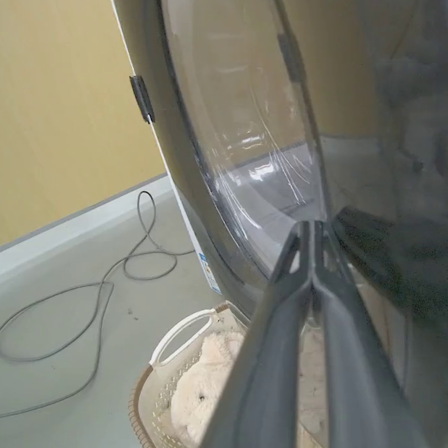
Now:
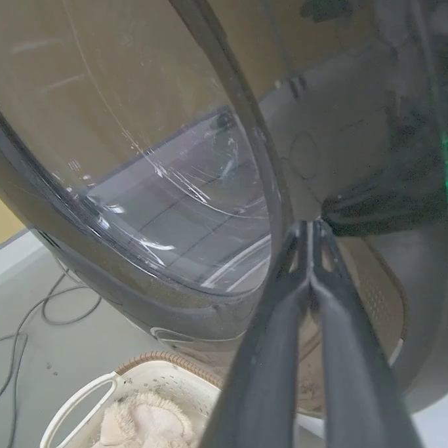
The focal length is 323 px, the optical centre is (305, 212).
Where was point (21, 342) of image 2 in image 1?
[107, 289]
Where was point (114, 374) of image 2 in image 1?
[213, 310]
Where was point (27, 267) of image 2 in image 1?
[113, 228]
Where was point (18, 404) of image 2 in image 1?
[101, 338]
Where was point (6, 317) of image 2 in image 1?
[91, 268]
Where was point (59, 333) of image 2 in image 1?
[140, 286]
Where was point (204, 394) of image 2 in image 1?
hidden
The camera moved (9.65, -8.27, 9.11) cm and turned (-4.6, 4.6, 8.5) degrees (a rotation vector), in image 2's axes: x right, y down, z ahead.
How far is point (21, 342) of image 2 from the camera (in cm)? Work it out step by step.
Match in image 1: (107, 289)
Lens distortion: too large to triangulate
Depth by eye ≈ 70.8 cm
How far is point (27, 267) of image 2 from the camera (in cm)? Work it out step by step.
Match in image 1: (113, 228)
Lens distortion: too large to triangulate
Depth by eye ≈ 90.9 cm
